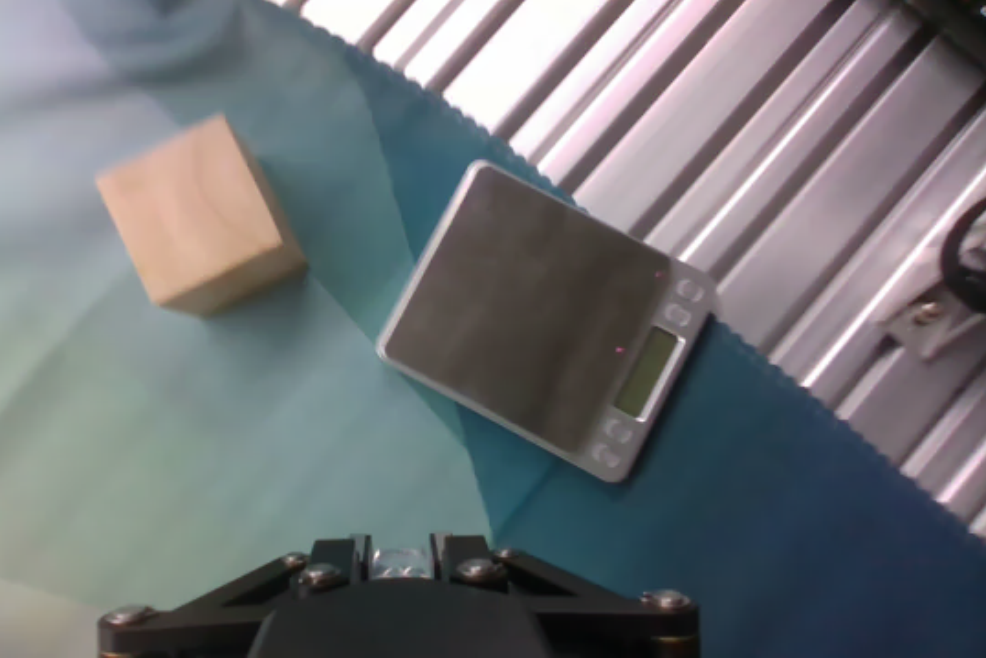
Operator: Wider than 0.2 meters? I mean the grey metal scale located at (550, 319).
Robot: No.
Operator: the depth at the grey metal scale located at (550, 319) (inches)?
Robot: It's about 14.7 inches away.
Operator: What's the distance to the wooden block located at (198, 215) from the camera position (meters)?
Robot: Maybe 0.340 meters.
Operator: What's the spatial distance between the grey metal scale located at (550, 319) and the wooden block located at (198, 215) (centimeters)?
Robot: 16.0 centimeters
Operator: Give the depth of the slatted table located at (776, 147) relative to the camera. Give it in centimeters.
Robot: Depth: 39.4 centimeters.
